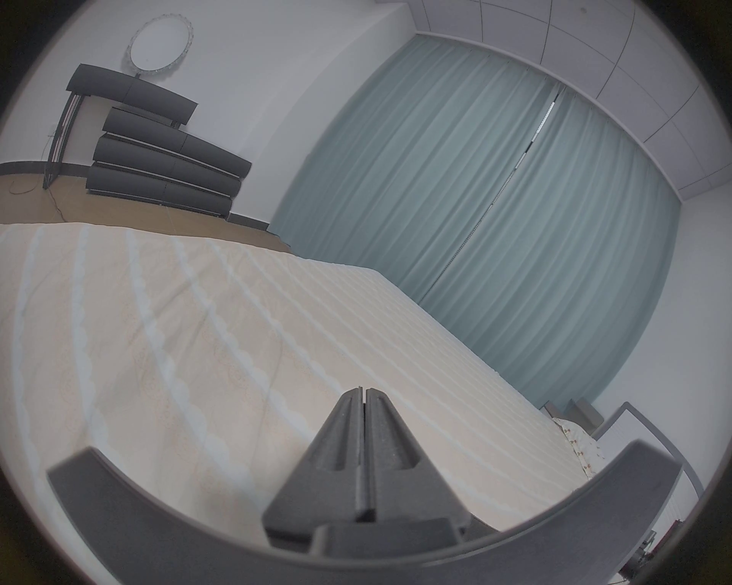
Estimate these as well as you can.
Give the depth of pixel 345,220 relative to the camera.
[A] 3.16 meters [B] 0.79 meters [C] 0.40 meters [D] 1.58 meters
[D]
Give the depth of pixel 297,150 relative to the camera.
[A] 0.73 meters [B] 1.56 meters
[B]
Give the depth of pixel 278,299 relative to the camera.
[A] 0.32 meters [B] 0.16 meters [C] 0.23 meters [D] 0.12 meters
[A]
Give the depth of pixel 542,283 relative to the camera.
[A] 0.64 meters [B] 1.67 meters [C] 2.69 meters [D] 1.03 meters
[D]
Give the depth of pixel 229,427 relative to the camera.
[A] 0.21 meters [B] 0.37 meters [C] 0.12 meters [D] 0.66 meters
[C]
